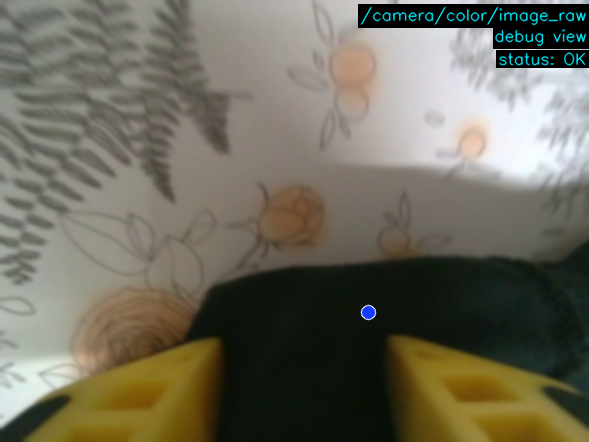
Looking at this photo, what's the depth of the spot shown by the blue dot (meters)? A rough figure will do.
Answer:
0.10 m
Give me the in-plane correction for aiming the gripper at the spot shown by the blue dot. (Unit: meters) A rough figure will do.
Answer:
Right: 0.02 m, up: 0.01 m
